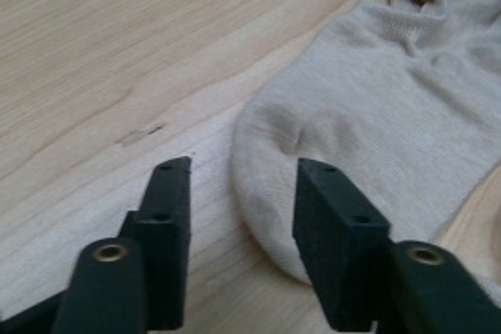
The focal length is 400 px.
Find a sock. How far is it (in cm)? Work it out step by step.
Pixel: (402, 102)
Opposite edges: (320, 33), (470, 188)
Size in pixels = sqrt((470 - 320)**2 + (188 - 33)**2) = 216 px
Actual size ~ 8.6 cm
Distance from the camera = focal length * actual size / size in pixels = 400 * 8.6 / 216 = 15.9 cm
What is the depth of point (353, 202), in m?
0.078
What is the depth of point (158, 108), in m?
0.153
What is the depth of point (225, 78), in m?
0.160
